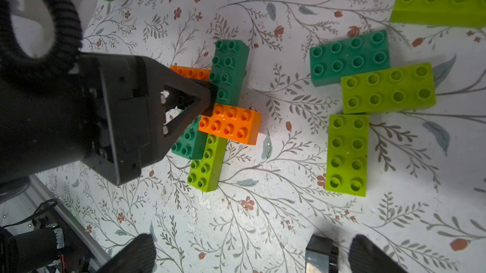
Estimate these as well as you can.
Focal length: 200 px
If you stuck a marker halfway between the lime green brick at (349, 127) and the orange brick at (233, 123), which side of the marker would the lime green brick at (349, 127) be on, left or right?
right
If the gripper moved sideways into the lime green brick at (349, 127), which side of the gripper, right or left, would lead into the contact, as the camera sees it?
right
